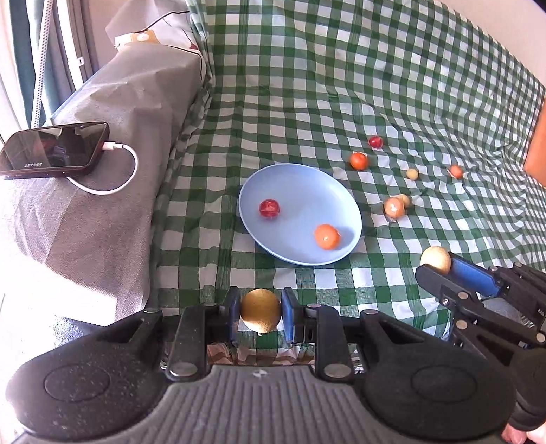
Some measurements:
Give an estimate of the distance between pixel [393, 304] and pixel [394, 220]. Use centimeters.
16.7 cm
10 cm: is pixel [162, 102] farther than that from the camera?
Yes
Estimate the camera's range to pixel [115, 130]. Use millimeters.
263 mm
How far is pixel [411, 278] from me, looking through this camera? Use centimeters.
38.8 cm
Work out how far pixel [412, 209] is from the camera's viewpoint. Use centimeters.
48.6 cm
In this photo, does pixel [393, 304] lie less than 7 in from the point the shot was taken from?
No
